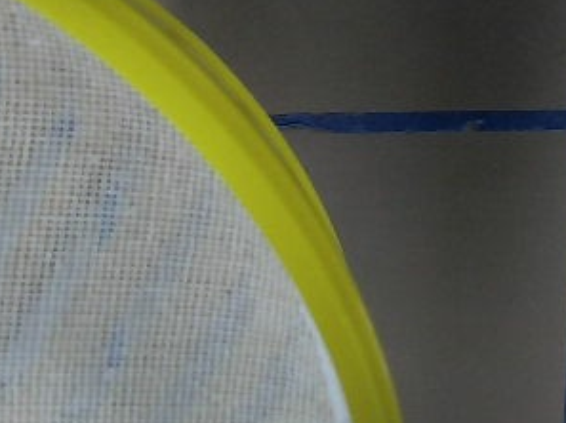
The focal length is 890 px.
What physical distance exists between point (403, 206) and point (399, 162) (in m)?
0.022

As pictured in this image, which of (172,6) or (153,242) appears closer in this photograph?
(153,242)

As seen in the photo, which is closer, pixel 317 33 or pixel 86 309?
pixel 86 309

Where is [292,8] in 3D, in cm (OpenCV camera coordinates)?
(0.4, -9.4, 41.0)

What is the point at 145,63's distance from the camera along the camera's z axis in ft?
0.378

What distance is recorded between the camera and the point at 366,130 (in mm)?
424

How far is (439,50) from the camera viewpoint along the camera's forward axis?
41.3 cm

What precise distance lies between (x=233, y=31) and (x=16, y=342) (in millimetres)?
279

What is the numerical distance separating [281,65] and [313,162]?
0.161 ft

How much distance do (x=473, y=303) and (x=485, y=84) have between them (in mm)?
111

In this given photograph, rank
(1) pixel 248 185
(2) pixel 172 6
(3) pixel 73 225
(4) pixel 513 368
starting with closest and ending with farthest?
(1) pixel 248 185 → (3) pixel 73 225 → (2) pixel 172 6 → (4) pixel 513 368

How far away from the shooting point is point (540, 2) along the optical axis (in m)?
0.407

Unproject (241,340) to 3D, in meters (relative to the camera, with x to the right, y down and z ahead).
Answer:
(-0.007, 0.022, 0.154)

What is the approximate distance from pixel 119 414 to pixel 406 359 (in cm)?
31.1

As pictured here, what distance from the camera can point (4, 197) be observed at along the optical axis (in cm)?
14.8

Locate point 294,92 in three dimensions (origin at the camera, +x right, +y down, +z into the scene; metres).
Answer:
(0.005, -0.057, 0.420)

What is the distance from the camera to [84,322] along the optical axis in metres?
0.155

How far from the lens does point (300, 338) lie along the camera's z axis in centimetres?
15.2

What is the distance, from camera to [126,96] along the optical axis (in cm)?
14.0

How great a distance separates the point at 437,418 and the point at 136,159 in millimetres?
353

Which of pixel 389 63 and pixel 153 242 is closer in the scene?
pixel 153 242

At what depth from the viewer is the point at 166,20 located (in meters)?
0.130

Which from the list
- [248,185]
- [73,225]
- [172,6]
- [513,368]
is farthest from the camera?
[513,368]
